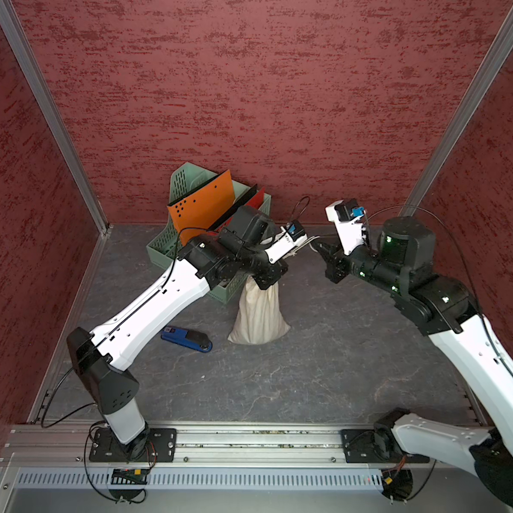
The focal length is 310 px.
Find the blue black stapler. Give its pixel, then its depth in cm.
(199, 341), 92.4 cm
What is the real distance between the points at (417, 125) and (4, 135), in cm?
113.5
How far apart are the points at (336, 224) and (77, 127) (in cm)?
85.3
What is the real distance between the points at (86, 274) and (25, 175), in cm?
43.1
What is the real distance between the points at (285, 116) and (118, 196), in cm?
67.2
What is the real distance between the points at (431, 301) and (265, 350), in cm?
56.3
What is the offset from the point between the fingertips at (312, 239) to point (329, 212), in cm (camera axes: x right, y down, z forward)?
0.7, -4.2, -9.5
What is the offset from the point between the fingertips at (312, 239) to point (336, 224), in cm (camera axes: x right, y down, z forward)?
1.7, -2.0, -10.3
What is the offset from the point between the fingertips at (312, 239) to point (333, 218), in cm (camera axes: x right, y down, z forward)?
1.1, -3.0, -10.6
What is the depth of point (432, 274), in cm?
48.1
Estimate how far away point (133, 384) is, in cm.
47.6
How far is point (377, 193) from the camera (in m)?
1.150
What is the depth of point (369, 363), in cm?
89.4
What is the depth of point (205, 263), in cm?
48.5
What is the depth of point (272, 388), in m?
0.846
